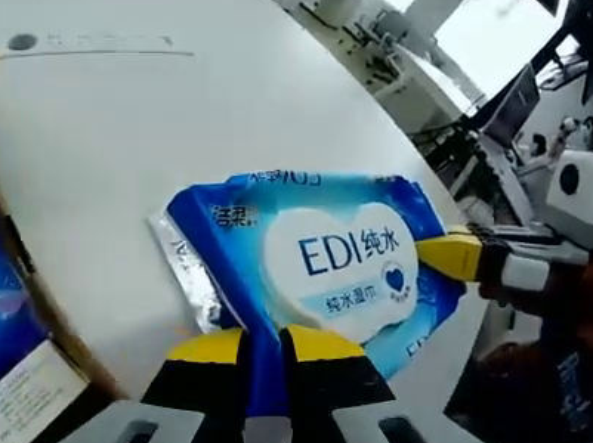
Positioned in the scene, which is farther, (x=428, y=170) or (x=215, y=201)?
(x=428, y=170)

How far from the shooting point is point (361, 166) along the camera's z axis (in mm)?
459

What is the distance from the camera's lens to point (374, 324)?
13.9 centimetres

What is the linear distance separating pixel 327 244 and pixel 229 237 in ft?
0.151

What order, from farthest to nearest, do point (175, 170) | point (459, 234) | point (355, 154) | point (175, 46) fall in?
1. point (355, 154)
2. point (175, 46)
3. point (175, 170)
4. point (459, 234)

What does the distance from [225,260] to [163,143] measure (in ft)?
0.685

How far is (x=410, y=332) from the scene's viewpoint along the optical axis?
155 mm

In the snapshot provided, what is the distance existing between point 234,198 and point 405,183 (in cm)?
12.7

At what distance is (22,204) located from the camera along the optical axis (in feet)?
0.534

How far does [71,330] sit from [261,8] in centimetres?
81.4

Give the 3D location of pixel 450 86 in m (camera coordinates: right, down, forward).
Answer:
(1.370, -1.131, 2.303)

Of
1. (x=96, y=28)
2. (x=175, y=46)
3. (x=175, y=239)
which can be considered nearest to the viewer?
(x=175, y=239)

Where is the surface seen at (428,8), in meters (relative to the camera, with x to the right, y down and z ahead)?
(2.132, -3.193, 3.676)

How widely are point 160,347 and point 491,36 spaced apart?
5158 mm

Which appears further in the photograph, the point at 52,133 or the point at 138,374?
the point at 52,133

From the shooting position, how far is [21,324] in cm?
9.7

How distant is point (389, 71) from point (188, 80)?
4089 mm

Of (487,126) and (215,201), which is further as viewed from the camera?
(487,126)

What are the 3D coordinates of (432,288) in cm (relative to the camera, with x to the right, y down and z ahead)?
(8.9, 4.5, 18.9)

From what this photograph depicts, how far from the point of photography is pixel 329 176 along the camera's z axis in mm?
156

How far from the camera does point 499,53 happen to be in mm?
3390

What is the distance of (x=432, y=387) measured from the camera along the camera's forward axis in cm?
29.7

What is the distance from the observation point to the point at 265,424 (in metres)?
0.189
